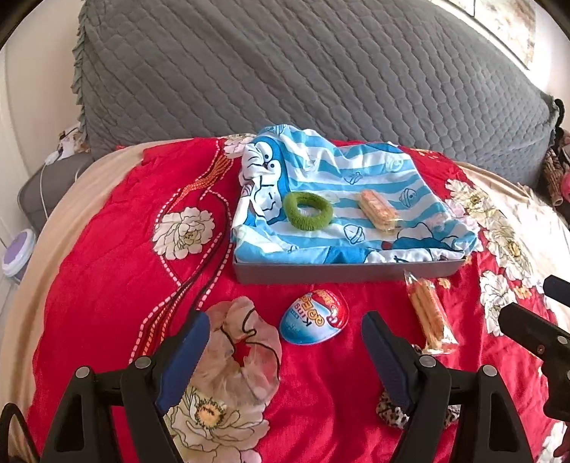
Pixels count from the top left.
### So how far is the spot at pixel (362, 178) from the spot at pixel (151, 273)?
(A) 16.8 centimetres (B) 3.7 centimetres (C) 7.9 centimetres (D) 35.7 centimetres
D

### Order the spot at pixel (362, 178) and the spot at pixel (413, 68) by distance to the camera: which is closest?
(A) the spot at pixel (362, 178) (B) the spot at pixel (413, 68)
A

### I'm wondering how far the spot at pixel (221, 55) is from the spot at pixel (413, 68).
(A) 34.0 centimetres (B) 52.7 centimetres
B

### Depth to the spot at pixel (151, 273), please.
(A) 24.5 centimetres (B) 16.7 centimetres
A

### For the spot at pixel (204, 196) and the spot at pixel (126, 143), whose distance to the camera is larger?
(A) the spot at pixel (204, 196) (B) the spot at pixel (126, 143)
B

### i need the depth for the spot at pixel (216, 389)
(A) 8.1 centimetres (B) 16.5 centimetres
B

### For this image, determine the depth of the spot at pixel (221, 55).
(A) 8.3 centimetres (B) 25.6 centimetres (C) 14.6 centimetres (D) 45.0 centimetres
D

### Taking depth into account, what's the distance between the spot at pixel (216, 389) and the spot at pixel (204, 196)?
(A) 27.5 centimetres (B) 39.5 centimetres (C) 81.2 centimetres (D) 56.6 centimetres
A

